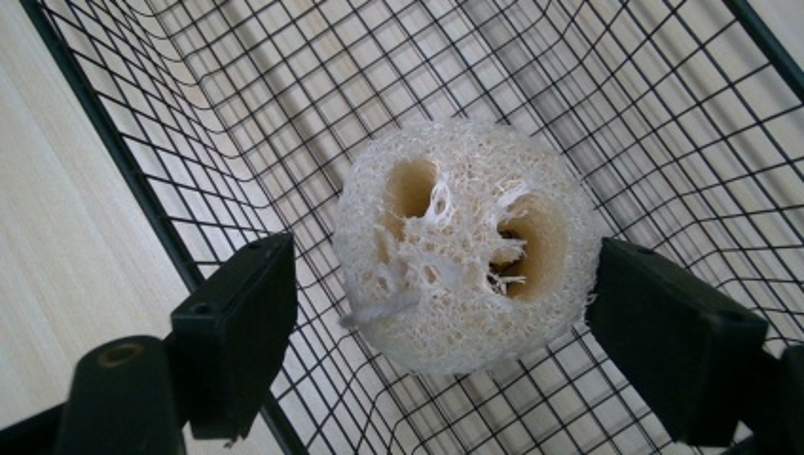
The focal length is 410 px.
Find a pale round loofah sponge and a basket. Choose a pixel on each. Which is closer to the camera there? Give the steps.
Pale round loofah sponge: pixel (467, 237), depth ≈ 9.2 cm
Basket: pixel (237, 91), depth ≈ 18.4 cm
Compare the depths: 9.2 < 18.4
Answer: pale round loofah sponge
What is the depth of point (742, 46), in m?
0.169
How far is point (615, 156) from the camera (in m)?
0.170
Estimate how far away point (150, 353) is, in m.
0.061
